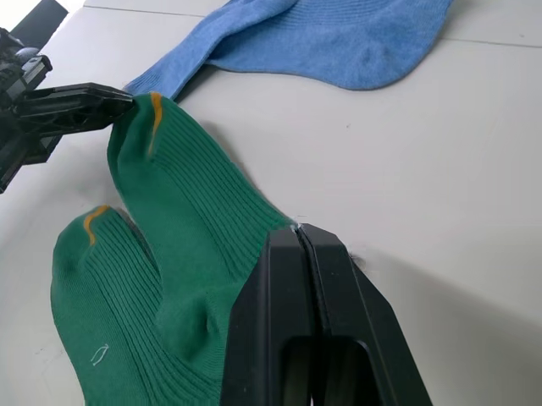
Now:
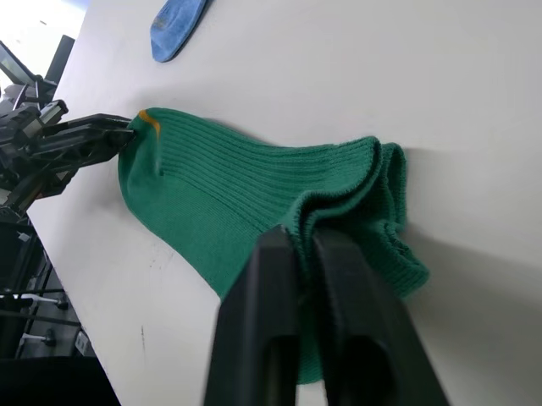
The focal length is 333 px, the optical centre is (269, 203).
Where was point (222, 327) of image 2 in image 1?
on the gripper
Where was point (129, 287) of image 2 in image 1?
[12, 356]
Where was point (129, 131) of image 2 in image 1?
moved
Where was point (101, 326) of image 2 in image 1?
out of view
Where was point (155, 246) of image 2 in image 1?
[53, 323]
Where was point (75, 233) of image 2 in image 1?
out of view
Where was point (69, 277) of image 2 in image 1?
out of view
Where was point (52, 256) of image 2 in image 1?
out of view
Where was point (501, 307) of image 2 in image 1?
out of view
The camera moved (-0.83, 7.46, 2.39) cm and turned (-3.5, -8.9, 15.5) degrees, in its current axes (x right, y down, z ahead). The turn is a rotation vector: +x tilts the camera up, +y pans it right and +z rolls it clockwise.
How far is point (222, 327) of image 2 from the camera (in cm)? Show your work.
Same point in image 1: it moves with the camera, so can't triangulate
Estimated depth ≈ 6.7 cm
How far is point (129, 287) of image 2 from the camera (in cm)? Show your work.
Same point in image 1: (12, 356)
Lens distortion: small
Without the rotation = (12, 356) rotated by (3.5, 8.9, -15.5) degrees = (132, 369)
Parallax in y = 369 − 287 = 82 px
Pixels from centre = 369 − 203 = 166 px
Depth = (focal length × move down − pixels from centre × move ahead) ÷ parallax = (333 × 7.46 − 166 × 2.39) ÷ 82 = (2484.18 − 396.74) ÷ 82 = 2087.44 ÷ 82 = 25.5 cm
